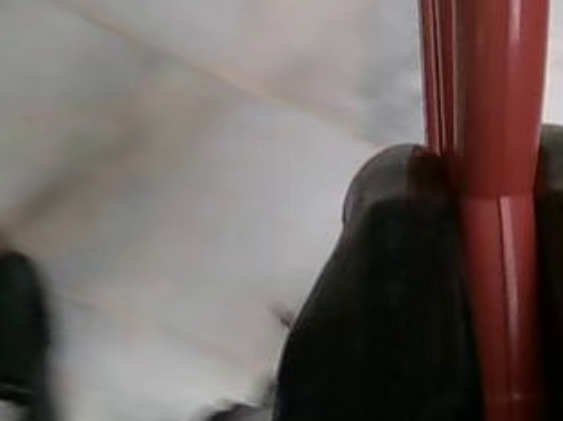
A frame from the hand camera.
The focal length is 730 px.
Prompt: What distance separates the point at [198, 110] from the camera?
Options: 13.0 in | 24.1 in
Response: 24.1 in

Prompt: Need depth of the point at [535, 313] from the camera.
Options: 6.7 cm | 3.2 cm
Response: 6.7 cm

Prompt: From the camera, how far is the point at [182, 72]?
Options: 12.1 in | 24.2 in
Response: 24.2 in

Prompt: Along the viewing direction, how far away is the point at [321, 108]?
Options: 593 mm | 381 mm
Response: 593 mm

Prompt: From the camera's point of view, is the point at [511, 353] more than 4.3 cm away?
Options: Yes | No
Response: Yes

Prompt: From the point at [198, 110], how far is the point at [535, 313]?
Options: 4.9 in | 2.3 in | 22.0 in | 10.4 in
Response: 22.0 in

